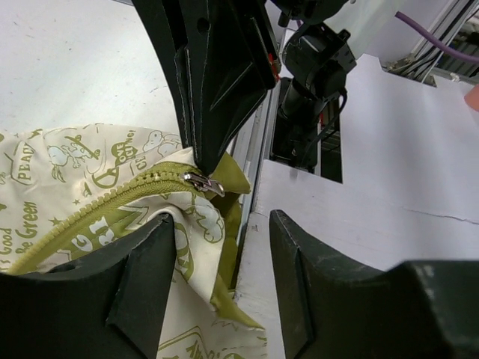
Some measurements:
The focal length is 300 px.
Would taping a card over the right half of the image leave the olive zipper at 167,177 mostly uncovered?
yes
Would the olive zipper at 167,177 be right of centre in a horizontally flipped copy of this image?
yes
